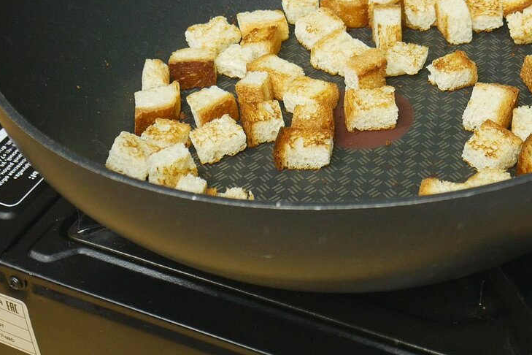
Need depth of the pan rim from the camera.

398 millimeters

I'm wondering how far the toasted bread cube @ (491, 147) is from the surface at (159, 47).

170 millimeters

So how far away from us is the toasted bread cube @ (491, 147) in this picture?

540 millimeters

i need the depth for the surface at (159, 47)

613 millimeters

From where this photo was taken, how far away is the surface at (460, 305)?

468 millimeters

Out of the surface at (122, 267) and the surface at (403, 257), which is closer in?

the surface at (403, 257)

